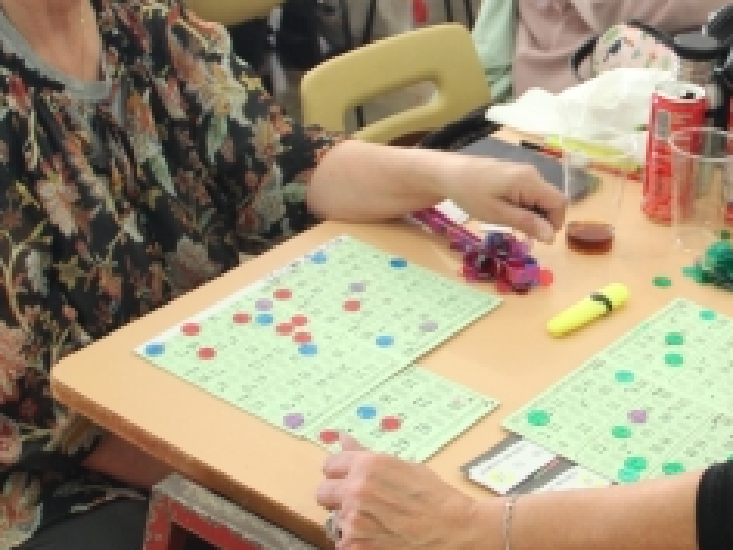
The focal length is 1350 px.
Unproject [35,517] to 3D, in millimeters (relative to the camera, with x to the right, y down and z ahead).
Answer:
(-366, 270, 1638)

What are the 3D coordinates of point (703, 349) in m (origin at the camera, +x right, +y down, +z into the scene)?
(0.38, 0.09, 1.51)

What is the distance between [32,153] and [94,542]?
0.45m

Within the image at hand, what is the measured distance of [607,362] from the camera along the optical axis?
1497 mm

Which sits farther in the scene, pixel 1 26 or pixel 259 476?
pixel 1 26

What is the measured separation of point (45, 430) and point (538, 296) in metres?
0.58

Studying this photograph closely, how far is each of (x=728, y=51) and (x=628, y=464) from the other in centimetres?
87

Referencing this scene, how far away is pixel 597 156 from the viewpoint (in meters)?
1.90

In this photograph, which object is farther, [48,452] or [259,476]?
[48,452]

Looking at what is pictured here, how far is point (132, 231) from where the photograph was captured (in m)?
1.74

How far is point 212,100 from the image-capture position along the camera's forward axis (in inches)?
72.8

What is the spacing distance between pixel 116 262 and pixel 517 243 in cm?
49

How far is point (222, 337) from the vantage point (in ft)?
5.16

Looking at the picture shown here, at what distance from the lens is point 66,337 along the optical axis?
1.63 m

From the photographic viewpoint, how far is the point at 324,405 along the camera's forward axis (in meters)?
1.45

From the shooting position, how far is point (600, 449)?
1.36m

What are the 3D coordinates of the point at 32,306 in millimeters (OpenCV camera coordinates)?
(-365, 31, 1590)

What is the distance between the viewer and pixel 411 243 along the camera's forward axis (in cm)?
176

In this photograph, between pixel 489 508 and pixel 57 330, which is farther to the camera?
pixel 57 330

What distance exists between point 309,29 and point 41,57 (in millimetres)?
2626

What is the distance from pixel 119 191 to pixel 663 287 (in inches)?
26.9
